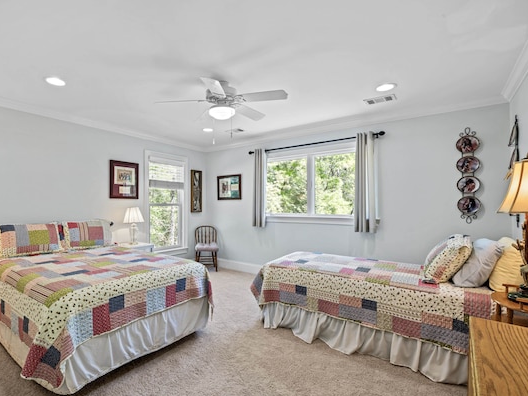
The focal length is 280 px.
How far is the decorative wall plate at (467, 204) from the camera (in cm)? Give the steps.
Edge pixels: (456, 204), (481, 204)
Physical size ≈ 28.6 cm
Apparent size = 481 - 456 = 25 px
Distance from the camera = focal length · physical size / apparent size = 280 · 28.6 / 25 = 320.3 cm
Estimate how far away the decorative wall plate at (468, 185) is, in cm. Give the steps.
Edge pixels: (456, 184), (481, 184)
Physical size ≈ 28.7 cm
Apparent size = 481 - 456 = 25 px
Distance from the camera = focal length · physical size / apparent size = 280 · 28.7 / 25 = 321.4 cm
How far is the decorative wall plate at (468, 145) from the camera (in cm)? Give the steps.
Edge pixels: (455, 144), (480, 144)
Physical size ≈ 29.1 cm
Apparent size = 480 - 455 = 25 px
Distance from the camera = focal length · physical size / apparent size = 280 · 29.1 / 25 = 325.9 cm
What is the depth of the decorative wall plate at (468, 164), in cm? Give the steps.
Edge pixels: (455, 164), (480, 164)
Physical size ≈ 29.3 cm
Apparent size = 480 - 455 = 25 px
Distance from the camera = focal length · physical size / apparent size = 280 · 29.3 / 25 = 328.2 cm
